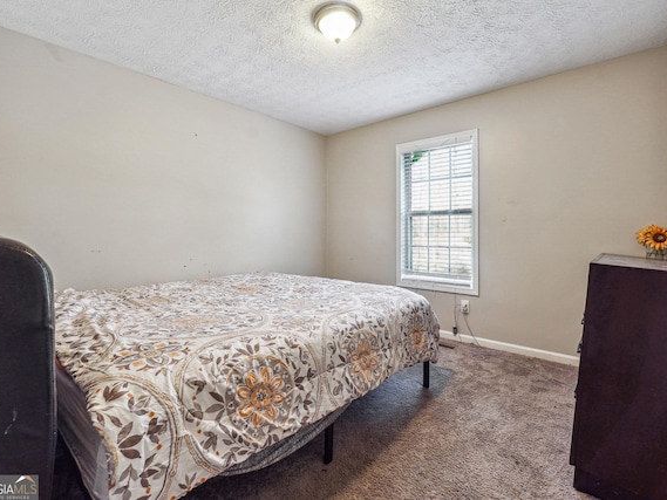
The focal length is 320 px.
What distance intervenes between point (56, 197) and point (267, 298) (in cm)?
170

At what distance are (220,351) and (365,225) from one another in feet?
9.81

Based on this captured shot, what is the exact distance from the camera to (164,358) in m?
1.08

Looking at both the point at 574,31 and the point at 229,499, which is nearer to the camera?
the point at 229,499

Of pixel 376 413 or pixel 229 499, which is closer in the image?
pixel 229 499

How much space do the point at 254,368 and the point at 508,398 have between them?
5.87 feet

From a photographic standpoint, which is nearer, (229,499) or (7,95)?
(229,499)

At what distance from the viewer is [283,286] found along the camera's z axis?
2.57m

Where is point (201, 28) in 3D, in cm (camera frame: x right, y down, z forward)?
(-86, -144, 211)

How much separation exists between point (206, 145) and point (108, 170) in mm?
880

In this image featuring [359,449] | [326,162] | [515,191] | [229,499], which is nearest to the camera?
[229,499]

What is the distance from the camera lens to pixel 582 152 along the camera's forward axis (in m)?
2.55

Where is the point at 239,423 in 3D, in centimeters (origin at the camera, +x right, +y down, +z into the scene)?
(-32, 60, 112)

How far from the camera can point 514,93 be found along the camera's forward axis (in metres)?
2.85

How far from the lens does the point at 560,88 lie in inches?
103

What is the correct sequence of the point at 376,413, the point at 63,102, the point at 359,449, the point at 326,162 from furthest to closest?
the point at 326,162 > the point at 63,102 > the point at 376,413 > the point at 359,449

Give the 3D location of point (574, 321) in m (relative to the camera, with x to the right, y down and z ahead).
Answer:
(1.98, 0.59, 2.61)

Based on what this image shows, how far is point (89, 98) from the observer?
8.11 ft

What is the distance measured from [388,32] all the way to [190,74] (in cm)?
167

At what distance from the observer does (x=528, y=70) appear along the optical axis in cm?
260

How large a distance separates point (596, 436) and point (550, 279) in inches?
66.4

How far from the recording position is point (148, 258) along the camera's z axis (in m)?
2.79

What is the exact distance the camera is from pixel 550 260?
272 centimetres
